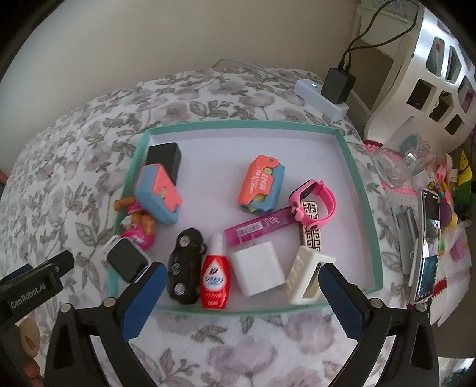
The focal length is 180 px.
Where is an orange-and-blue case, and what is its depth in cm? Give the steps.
Pixel: (261, 183)
Opposite edges: (244, 179), (280, 191)
Apparent span = √((280 − 244)² + (191 − 179)²) = 38 px
True span ≈ 4.2 cm
Depth = focal length × true span / apparent span = 180 × 4.2 / 38 = 19.9 cm
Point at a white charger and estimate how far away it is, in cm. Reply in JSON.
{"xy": [256, 271], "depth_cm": 15.5}
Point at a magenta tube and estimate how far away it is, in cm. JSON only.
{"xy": [255, 229], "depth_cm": 18.7}
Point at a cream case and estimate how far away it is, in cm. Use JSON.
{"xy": [307, 278], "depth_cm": 14.2}
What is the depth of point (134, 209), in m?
0.176
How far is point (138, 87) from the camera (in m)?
0.351
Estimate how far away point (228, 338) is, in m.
0.152
